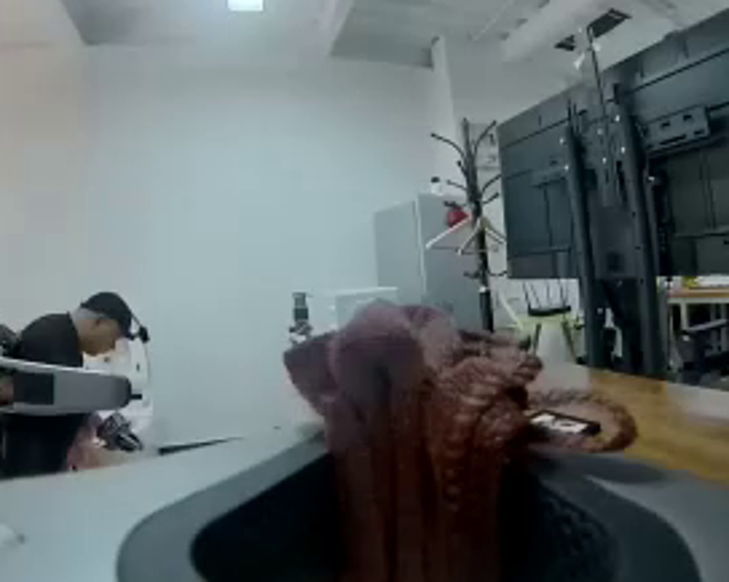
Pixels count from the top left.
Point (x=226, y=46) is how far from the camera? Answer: 97.1 in.
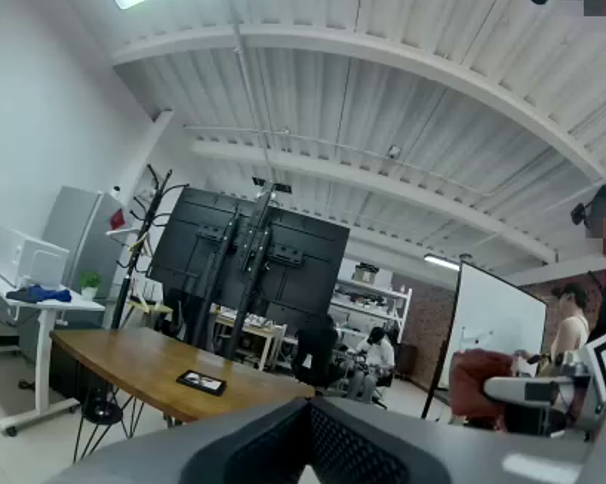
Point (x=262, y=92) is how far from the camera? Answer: 81.9 in.
